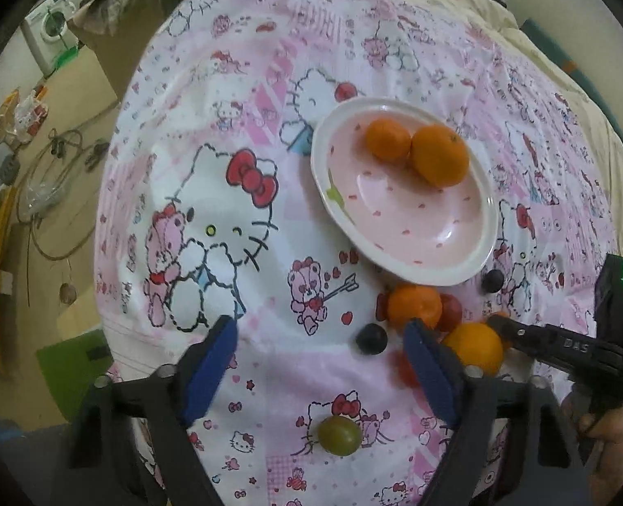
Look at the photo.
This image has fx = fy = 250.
> What distance is there between pixel <176, 134> and pixel <404, 392>, in cm?
28.9cm.
> Measured from the camera, is pixel <404, 392> farther than pixel <336, 86>?
No.
> Please report the distance between the lens and pixel <393, 268>. (in cm)
17.1cm.
